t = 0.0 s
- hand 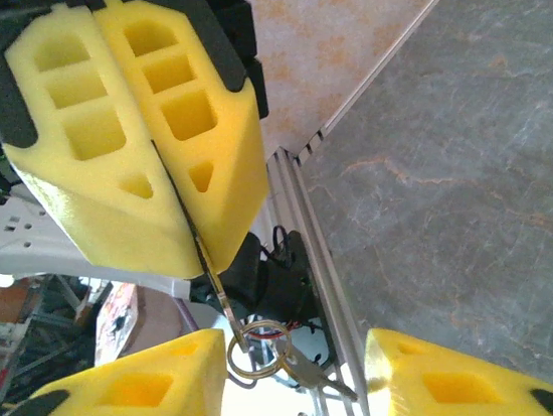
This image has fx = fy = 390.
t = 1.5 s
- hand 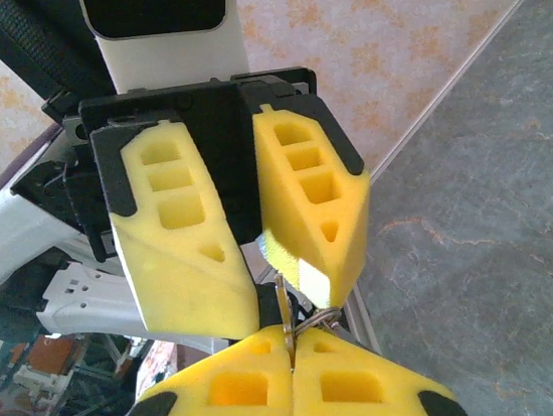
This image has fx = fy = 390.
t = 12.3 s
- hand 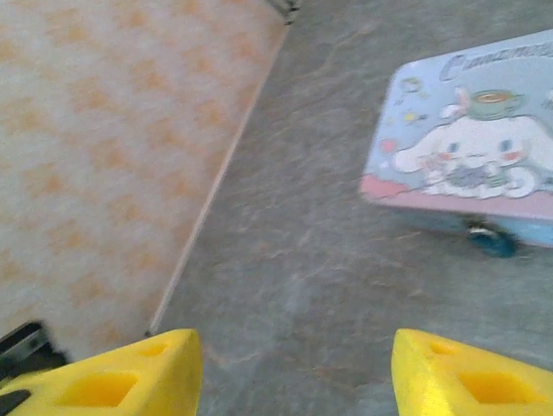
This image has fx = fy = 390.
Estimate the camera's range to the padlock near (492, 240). ~0.270 m
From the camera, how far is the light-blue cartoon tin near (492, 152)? ~0.243 m
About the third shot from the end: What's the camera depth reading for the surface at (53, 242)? ~0.375 m
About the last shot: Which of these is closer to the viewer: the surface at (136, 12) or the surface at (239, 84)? the surface at (136, 12)
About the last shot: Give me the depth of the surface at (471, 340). ~0.284 m
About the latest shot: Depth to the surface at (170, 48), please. ~0.660 m
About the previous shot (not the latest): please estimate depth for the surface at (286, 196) ~0.108 m
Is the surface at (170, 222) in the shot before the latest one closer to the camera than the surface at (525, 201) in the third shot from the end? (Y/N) Y
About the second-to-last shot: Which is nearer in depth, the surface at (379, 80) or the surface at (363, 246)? the surface at (363, 246)
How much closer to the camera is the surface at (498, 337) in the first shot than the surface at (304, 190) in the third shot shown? 0.209 m
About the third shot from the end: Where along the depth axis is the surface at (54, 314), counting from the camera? ~3.326 m
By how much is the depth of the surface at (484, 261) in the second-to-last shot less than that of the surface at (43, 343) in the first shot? 2.916 m
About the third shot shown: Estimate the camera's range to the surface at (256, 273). ~0.498 m
